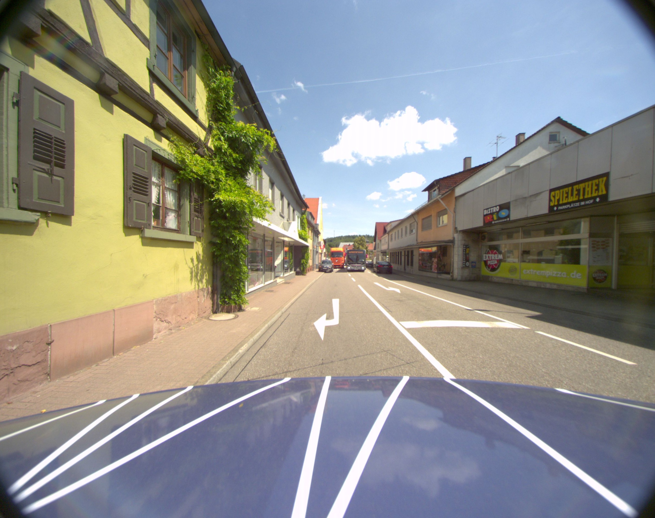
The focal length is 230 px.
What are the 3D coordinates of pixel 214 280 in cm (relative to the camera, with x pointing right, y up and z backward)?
(-301, -48, -605)

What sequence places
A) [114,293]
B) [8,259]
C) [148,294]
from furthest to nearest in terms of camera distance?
[148,294] → [114,293] → [8,259]

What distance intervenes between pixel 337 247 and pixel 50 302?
140 ft

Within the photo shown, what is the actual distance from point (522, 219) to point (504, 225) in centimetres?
150

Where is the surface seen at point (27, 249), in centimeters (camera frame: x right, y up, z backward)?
(-324, 13, -247)

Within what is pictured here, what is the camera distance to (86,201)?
3.03 m

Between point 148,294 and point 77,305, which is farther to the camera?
point 148,294

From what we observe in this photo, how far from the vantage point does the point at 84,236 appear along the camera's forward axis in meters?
3.03

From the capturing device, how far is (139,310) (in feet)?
12.8

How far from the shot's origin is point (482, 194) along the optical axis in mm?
13978

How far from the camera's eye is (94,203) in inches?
123

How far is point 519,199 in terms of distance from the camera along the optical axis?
11.3m

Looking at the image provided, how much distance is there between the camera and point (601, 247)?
31.0ft

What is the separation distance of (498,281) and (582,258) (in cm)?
499

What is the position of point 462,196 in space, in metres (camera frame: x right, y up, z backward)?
(9.39, 4.52, -16.11)

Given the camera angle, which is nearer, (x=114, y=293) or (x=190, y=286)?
(x=114, y=293)

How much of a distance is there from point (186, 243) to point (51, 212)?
7.57ft

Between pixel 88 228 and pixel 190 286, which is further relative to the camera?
pixel 190 286

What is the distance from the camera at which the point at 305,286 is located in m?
14.4

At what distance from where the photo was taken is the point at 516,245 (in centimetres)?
1592

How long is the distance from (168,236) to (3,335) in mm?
2719

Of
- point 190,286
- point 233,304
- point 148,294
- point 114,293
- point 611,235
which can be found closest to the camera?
point 114,293

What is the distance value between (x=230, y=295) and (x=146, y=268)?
2498mm
